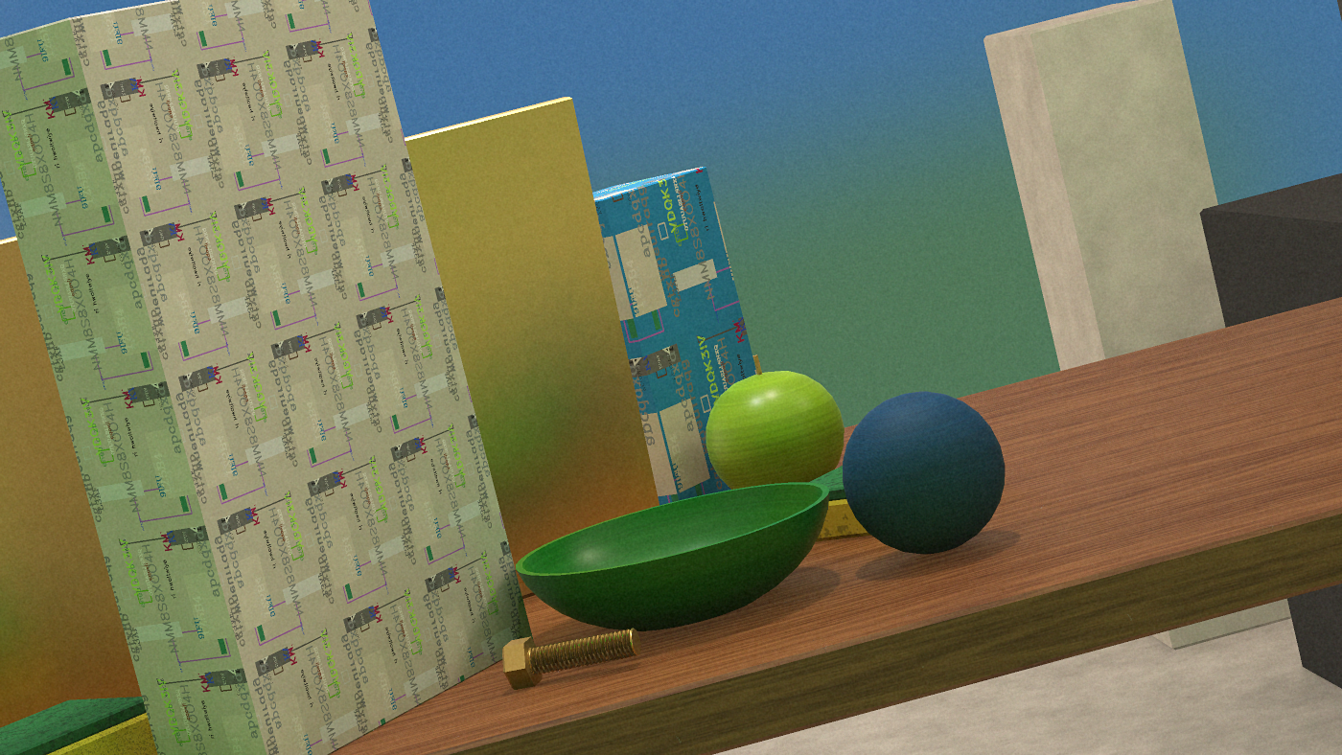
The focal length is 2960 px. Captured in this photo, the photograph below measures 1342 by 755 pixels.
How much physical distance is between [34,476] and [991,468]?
42.7cm

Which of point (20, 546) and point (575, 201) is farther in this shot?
point (575, 201)

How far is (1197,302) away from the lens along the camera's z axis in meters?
3.603

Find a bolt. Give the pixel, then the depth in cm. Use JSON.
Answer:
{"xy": [564, 655], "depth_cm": 121.9}

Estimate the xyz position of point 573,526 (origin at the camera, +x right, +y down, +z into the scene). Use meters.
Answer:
(-0.047, 0.073, 1.439)

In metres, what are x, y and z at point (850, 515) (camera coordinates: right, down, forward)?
(0.084, 0.064, 1.375)

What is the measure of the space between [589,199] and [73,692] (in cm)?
33.6

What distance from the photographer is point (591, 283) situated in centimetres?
143.1

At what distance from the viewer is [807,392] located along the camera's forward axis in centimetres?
151.0

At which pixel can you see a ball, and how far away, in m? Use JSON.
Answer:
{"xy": [923, 472], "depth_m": 1.257}

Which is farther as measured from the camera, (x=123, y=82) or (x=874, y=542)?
(x=874, y=542)

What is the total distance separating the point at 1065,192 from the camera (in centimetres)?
357.9

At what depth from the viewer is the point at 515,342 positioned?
55.80 inches

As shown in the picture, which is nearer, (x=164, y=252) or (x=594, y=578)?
(x=164, y=252)

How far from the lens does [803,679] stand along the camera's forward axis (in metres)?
1.161

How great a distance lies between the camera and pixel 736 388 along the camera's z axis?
152.0 cm

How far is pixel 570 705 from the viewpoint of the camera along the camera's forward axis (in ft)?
3.841

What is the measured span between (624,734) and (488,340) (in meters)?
0.309

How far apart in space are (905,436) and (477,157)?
0.269 meters
